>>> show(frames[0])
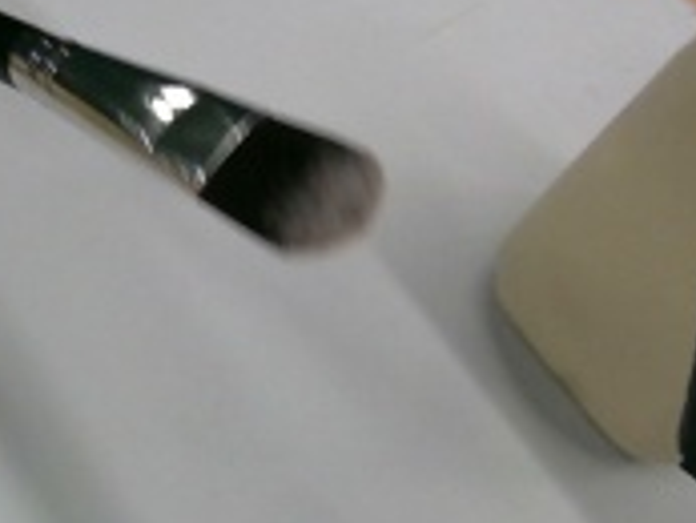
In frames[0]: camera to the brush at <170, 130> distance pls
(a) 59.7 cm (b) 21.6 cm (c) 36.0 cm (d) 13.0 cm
d

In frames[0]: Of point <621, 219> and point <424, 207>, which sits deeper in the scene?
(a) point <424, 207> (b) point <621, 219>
a

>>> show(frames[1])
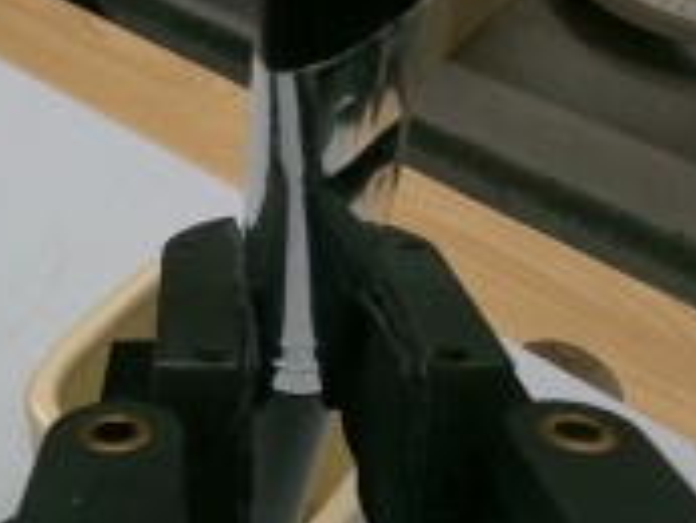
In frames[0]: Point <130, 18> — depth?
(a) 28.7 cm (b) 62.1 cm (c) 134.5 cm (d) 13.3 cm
a

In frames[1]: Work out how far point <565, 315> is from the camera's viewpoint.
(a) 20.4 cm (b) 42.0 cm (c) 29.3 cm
b

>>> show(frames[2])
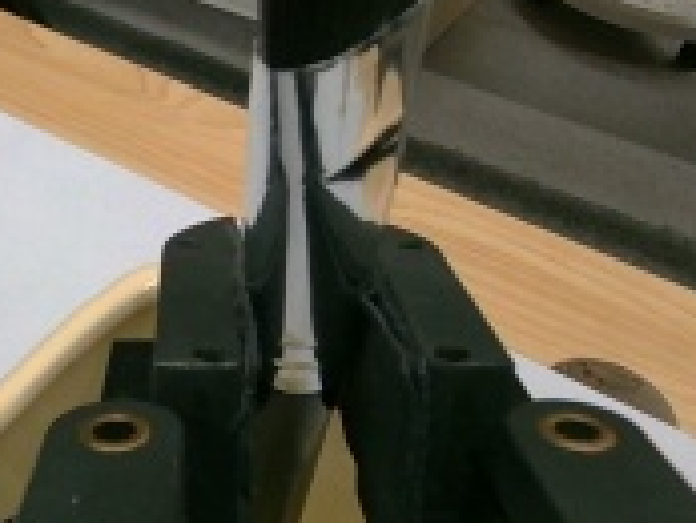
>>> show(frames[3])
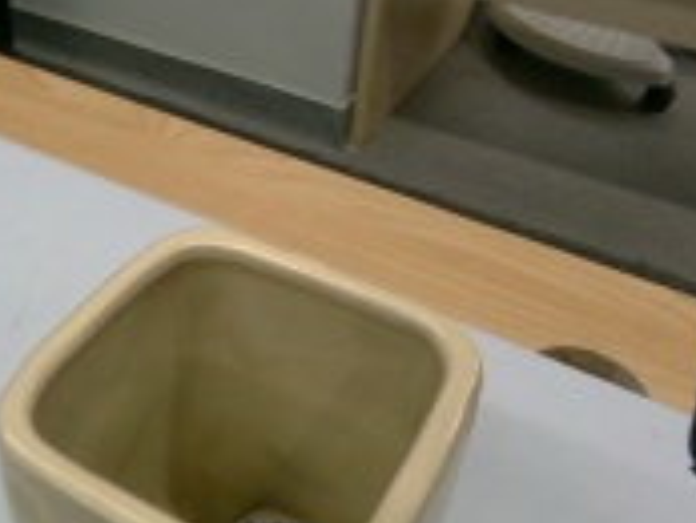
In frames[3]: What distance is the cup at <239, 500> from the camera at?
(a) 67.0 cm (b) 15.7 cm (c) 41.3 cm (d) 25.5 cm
d

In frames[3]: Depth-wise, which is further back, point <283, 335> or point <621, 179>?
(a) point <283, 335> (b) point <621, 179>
b

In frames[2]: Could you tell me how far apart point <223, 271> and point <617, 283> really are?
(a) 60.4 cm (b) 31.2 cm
b

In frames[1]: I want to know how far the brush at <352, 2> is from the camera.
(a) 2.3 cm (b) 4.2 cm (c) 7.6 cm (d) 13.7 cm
c

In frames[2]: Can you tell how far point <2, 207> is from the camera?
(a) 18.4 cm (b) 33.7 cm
b

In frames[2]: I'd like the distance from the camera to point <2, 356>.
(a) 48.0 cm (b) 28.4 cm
b

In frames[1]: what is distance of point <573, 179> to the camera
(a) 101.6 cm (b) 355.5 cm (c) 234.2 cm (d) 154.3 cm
d

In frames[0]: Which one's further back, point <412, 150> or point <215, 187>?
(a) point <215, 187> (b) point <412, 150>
b

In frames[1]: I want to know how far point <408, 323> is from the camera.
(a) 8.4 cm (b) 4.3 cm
a

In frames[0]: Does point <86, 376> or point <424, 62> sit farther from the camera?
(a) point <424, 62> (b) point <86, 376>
a

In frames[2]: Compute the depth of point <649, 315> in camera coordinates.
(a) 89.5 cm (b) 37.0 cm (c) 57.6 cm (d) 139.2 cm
b

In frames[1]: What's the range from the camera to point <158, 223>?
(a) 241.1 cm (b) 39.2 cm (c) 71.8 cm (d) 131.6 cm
b

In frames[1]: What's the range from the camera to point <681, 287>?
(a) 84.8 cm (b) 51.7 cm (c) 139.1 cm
c

